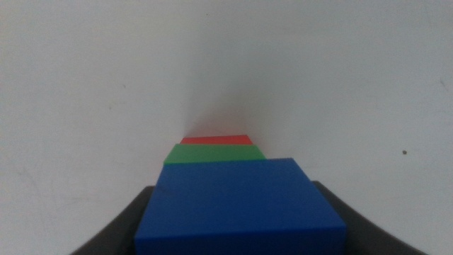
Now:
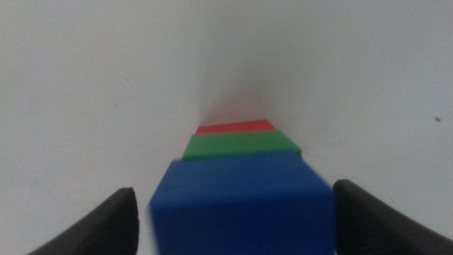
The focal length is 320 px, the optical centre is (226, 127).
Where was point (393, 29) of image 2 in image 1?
[370, 66]
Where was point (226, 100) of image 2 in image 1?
[213, 114]
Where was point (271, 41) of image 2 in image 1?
[259, 65]
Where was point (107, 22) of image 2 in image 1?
[110, 31]
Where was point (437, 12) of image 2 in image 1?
[411, 55]
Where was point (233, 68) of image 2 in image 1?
[223, 86]
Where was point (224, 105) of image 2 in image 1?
[211, 119]
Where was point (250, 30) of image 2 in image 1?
[241, 53]
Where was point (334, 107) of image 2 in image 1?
[311, 131]
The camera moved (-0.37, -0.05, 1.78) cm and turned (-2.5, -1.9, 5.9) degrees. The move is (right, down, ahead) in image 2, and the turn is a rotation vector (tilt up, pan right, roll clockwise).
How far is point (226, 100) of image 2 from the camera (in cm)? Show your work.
Same point in image 1: (213, 114)
Lens distortion: small
Without the rotation = (213, 114) rotated by (2.5, 1.9, -5.9) degrees = (222, 101)
Shift in x = 222 − 226 = -4 px, too small to triangulate
Depth ≈ 23.3 cm
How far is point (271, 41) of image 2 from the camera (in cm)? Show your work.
Same point in image 1: (259, 65)
Lens distortion: small
Without the rotation = (259, 65) rotated by (2.5, 1.9, -5.9) degrees = (263, 46)
Shift in x = 263 − 271 = -8 px, too small to triangulate
Depth ≈ 23.0 cm
